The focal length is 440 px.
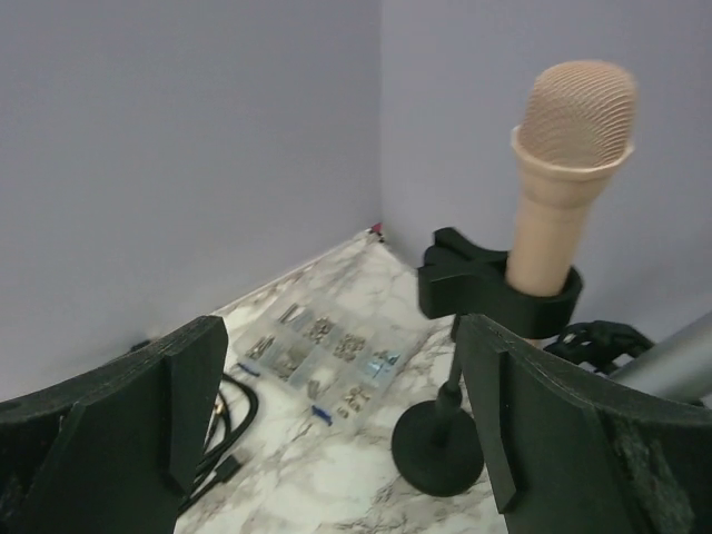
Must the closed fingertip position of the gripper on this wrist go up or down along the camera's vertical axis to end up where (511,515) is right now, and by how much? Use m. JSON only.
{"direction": "down", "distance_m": 0.039}

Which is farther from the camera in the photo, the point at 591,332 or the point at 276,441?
the point at 276,441

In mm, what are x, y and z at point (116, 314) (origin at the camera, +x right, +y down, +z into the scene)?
(-319, 59, 570)

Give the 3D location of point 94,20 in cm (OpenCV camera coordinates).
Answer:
(-22.9, -21.5, 37.2)

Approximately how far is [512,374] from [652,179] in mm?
354

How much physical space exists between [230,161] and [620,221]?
43.0 centimetres

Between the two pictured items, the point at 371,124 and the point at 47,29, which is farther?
the point at 371,124

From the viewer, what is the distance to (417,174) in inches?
24.89

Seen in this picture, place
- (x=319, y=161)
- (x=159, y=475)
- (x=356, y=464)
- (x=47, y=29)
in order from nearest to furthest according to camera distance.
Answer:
(x=159, y=475)
(x=47, y=29)
(x=356, y=464)
(x=319, y=161)

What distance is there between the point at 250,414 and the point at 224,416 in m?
0.04

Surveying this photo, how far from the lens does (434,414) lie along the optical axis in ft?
1.73

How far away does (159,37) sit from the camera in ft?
1.34

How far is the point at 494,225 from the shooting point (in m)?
0.55

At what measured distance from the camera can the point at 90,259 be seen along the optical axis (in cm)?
50.4

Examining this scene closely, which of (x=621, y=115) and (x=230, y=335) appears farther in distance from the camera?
(x=230, y=335)

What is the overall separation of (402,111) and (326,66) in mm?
121

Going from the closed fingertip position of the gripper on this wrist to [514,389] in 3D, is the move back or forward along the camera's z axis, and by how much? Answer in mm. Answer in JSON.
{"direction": "back", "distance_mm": 50}

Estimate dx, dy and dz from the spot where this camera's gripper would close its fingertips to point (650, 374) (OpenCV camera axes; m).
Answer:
(0.163, 0.037, 0.084)

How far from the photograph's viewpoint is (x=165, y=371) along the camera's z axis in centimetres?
10.4

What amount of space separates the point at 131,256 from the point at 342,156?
1.022 feet

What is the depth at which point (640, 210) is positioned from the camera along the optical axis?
0.39 m

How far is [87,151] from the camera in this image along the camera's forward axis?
0.43m

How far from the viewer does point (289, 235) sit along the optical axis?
0.67m

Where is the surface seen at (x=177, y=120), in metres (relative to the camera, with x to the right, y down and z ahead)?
(-0.195, -0.160, 0.466)

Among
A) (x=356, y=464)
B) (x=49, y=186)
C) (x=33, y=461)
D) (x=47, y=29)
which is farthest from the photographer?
(x=356, y=464)

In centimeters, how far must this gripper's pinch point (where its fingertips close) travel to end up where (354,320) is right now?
49.3

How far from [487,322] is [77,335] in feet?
1.93
